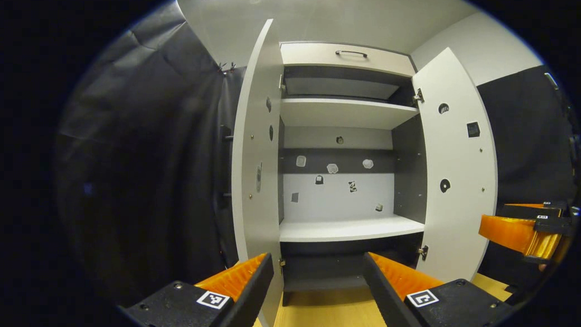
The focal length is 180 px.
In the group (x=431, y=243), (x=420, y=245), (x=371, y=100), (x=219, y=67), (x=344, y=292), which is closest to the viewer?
(x=431, y=243)

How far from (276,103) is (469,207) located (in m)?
0.555

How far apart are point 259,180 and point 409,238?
0.593 meters

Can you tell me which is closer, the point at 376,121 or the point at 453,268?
the point at 453,268

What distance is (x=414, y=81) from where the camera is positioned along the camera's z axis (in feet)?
1.487

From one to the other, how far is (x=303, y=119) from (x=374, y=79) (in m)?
0.324

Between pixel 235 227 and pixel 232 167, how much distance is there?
90 millimetres

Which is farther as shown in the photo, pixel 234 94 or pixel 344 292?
pixel 234 94

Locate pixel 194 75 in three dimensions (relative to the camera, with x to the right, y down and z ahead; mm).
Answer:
(-471, -474, 666)

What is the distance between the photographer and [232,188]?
221 millimetres

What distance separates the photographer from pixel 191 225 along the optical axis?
0.684 metres

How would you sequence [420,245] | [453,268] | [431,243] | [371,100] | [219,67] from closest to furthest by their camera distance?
1. [453,268]
2. [431,243]
3. [420,245]
4. [371,100]
5. [219,67]

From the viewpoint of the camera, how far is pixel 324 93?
743 mm

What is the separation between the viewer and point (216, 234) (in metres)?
0.857

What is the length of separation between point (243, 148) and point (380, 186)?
0.676 meters

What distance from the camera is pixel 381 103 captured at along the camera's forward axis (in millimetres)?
490

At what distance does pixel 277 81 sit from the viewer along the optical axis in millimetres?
442

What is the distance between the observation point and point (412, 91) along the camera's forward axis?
0.483 meters

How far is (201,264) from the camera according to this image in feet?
2.185

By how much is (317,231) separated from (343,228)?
90 mm

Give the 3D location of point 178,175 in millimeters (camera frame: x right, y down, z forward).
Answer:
(-466, 41, 637)

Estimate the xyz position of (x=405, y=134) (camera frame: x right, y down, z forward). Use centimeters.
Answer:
(43.8, -13.8, 59.7)

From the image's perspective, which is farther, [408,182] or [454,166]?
[408,182]
